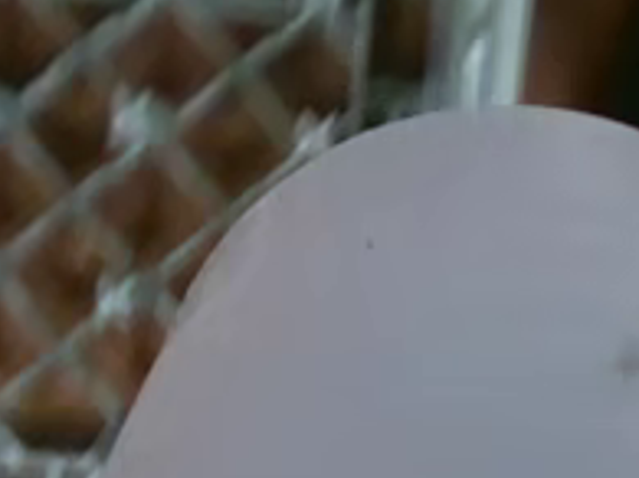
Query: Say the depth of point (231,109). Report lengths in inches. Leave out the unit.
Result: 16.1
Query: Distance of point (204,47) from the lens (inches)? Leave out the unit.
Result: 15.9
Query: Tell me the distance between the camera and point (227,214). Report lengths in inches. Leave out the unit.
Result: 16.2
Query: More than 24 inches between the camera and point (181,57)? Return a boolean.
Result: False
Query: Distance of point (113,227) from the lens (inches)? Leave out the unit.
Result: 16.2
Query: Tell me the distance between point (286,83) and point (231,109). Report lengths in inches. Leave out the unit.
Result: 0.9
